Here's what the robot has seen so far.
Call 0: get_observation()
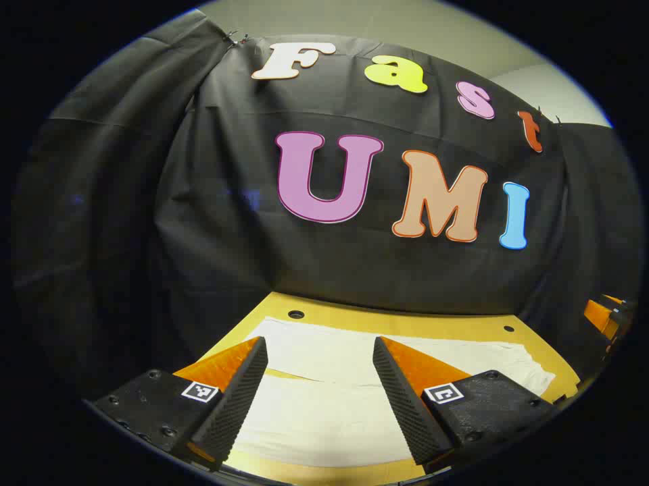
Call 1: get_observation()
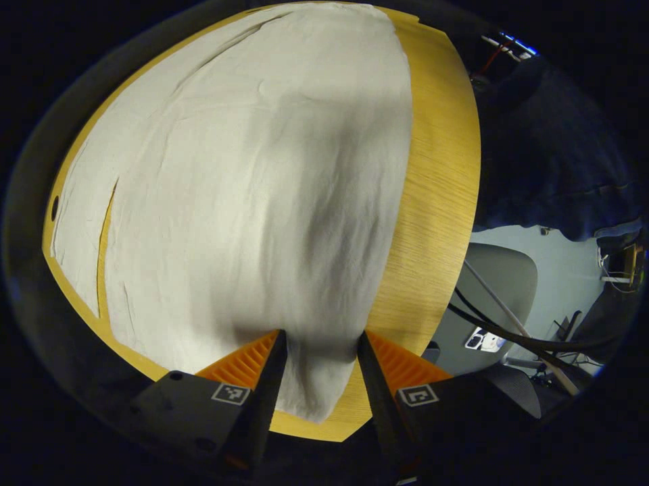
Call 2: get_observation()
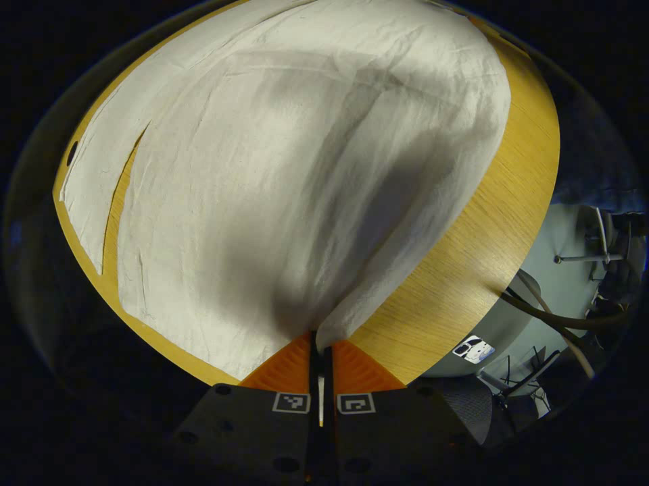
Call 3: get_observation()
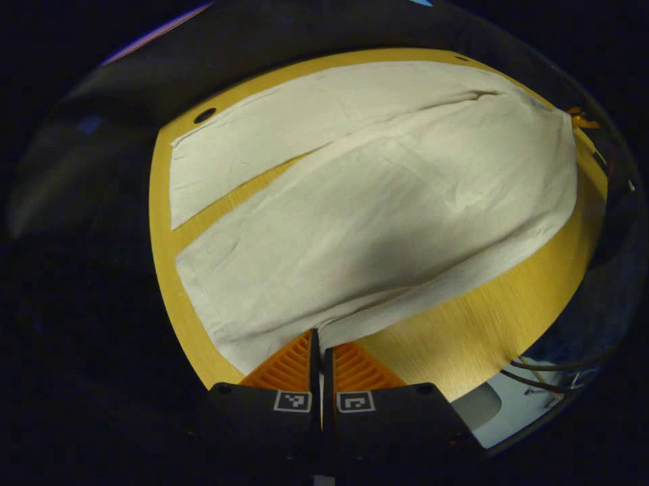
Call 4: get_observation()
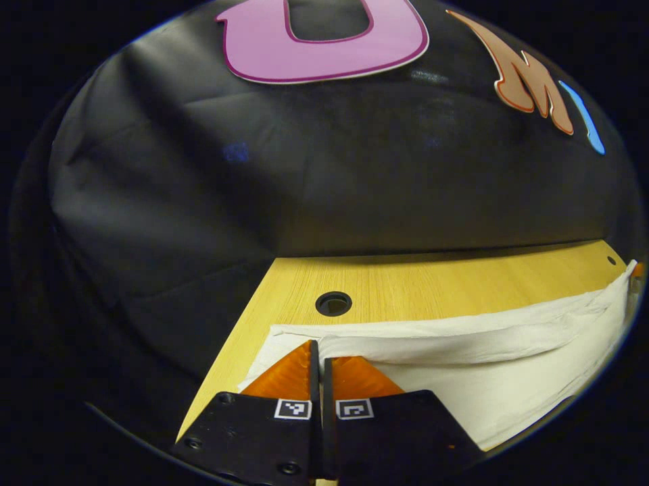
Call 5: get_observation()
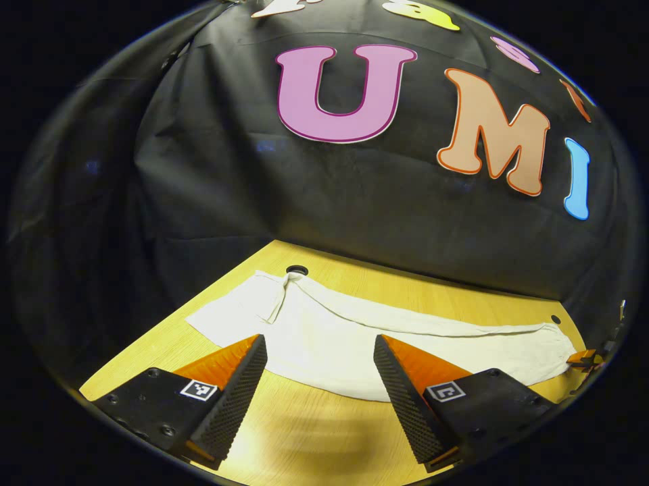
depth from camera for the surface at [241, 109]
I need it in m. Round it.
Roughly 0.42 m.
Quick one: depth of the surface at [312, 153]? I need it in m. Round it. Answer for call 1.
Roughly 0.13 m.
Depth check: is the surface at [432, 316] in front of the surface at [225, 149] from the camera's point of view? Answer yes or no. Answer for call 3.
Yes.
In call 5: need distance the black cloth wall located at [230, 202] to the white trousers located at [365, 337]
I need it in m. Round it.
Roughly 0.52 m.
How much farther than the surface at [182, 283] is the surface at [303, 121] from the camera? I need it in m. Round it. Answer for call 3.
Roughly 0.03 m.
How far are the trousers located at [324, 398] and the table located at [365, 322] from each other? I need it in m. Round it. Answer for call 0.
Roughly 0.36 m.
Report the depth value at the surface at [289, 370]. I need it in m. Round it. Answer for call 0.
Roughly 0.36 m.
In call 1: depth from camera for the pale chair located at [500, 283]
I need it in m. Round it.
Roughly 0.44 m.
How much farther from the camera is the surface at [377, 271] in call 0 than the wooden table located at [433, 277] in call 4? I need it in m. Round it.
0.33 m.
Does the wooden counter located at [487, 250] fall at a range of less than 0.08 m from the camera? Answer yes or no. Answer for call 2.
No.
